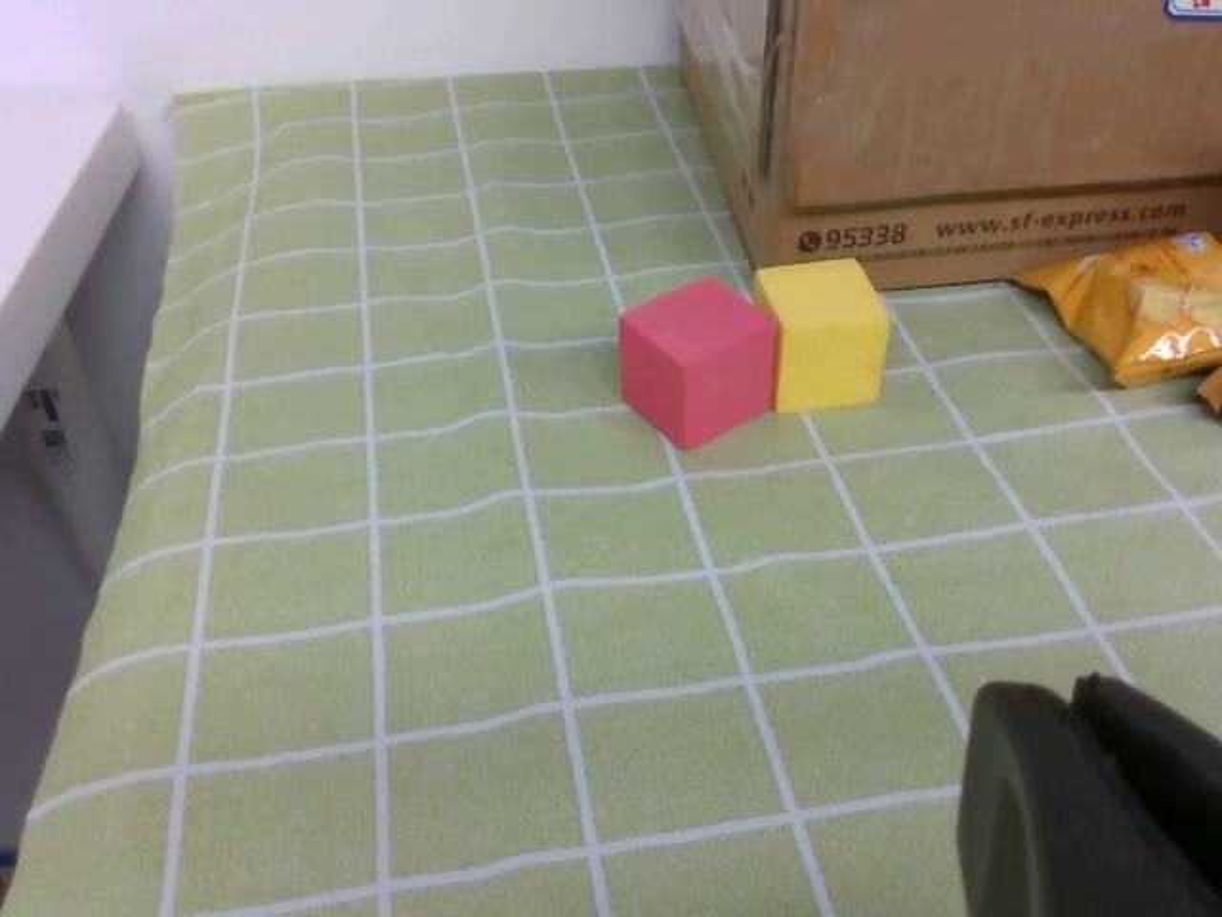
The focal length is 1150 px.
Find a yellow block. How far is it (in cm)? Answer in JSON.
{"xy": [833, 319], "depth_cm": 37.6}
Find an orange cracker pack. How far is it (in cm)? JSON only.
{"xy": [1142, 304], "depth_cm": 39.8}
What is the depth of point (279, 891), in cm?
27.1
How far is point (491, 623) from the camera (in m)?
0.329
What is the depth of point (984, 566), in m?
0.343
